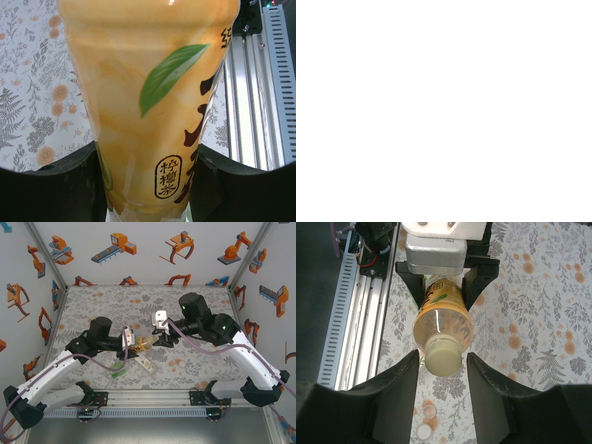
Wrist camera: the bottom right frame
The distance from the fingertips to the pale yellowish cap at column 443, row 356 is 4 millimeters.
